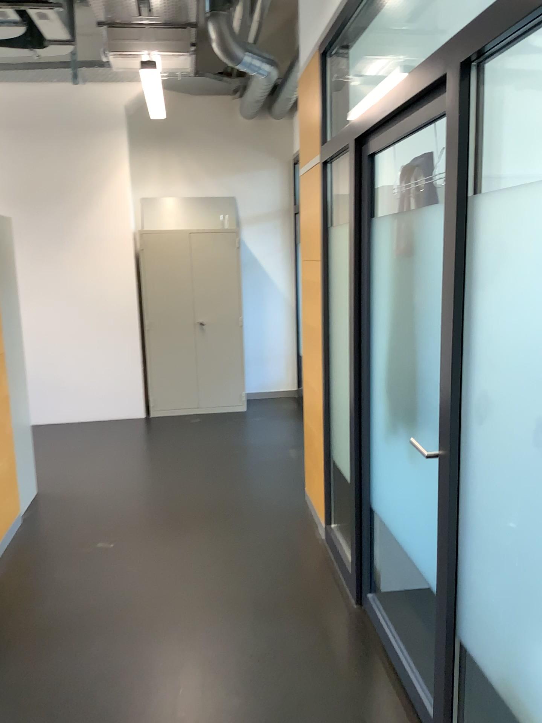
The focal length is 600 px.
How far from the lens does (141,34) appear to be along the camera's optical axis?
4.43m

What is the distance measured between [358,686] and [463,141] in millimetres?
1924

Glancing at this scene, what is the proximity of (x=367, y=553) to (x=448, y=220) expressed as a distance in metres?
1.69

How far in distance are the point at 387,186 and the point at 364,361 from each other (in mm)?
709

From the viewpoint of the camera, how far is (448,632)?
1.78m

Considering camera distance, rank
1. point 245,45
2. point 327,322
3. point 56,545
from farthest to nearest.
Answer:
point 245,45
point 56,545
point 327,322

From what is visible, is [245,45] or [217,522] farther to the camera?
[245,45]

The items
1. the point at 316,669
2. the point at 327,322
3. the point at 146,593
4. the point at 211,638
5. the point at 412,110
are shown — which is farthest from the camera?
the point at 327,322

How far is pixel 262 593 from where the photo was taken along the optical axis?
2.90m

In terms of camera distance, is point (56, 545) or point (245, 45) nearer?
point (56, 545)

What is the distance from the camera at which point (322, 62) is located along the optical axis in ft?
9.80

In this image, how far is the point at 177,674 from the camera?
7.64ft

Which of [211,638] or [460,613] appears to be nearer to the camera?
[460,613]

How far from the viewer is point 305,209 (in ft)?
10.9

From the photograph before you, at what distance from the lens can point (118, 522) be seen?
12.1 ft

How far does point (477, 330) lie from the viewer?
1.53 m

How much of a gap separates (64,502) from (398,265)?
9.44ft

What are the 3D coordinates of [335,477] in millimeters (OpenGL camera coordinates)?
(346, -648, -3154)

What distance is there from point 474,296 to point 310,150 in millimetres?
1921

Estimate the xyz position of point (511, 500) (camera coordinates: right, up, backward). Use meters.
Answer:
(0.55, -0.34, -1.38)

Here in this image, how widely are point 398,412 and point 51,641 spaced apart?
1757mm

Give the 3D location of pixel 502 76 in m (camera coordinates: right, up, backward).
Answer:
(1.38, 1.65, -3.58)

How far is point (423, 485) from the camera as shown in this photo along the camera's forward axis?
2.03 m
